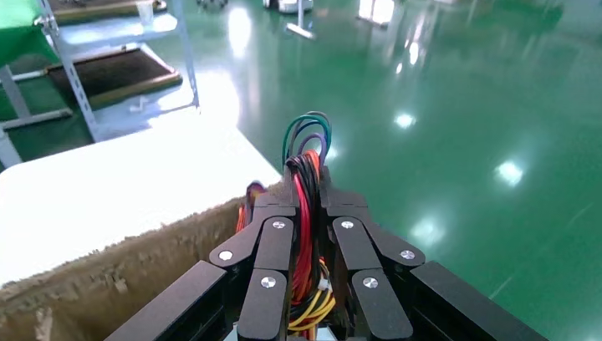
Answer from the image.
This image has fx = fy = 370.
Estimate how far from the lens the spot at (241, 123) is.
2.25 m.

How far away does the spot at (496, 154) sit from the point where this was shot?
Somewhere near 2.04 m.

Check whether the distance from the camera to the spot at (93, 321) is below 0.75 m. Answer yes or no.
yes

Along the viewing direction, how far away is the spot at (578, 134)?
Estimated at 2.23 m.

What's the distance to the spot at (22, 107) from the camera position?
The spot at (22, 107) sits about 2.03 m away.

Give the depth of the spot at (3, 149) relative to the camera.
It's roughly 1.28 m from the lens.

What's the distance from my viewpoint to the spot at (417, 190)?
Looks like 1.81 m.

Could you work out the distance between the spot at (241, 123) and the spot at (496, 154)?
I get 1.47 m.

